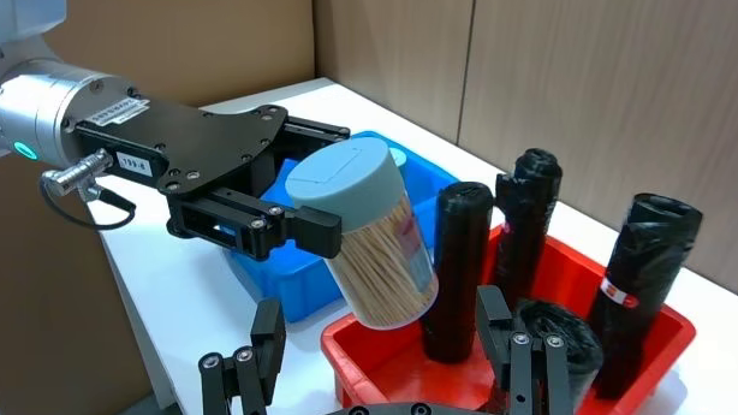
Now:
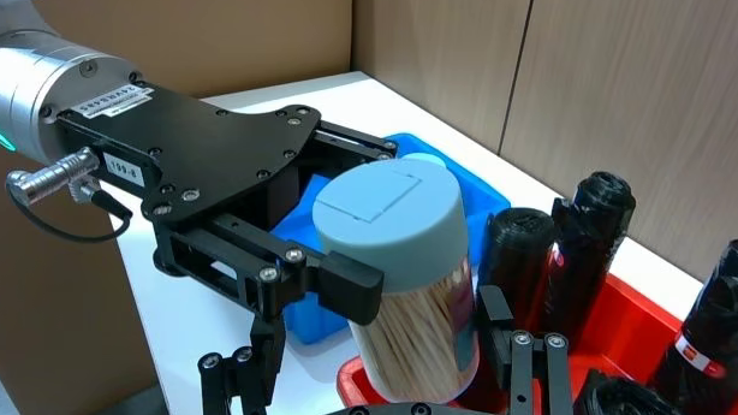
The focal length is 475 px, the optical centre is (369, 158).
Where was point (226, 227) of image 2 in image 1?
[223, 196]
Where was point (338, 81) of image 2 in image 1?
[306, 87]
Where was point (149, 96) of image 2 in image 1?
[147, 106]
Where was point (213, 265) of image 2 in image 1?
[215, 227]
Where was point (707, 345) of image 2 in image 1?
[624, 283]
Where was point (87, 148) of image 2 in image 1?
[102, 149]
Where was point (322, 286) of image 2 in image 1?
[297, 233]
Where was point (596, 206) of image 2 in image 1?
[530, 177]
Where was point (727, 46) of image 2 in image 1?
[635, 35]
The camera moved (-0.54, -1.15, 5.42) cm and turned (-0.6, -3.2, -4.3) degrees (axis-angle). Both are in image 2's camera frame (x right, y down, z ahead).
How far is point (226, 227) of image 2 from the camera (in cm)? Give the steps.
Same point in image 1: (223, 196)
Lens distortion: small
Without the rotation = (223, 196) rotated by (0.6, 3.2, 4.3) degrees = (249, 181)
Parallax in y = 181 - 227 = -46 px
Pixels from centre = 181 - 158 = 23 px
Depth = (focal length * move down - pixels from centre * move ahead) / parallax = (475 * (-1.15) - 23 * 5.42) / (-46) = (-546.25 - 124.66) / (-46) = -670.91 / (-46) = 14.6 cm
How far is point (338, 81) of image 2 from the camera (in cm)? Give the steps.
Same point in image 1: (306, 87)
Lens distortion: small
Without the rotation = (306, 87) rotated by (0.6, 3.2, 4.3) degrees = (338, 79)
Parallax in y = 79 - 81 = -2 px, too small to triangulate
Depth ≈ 89.8 cm
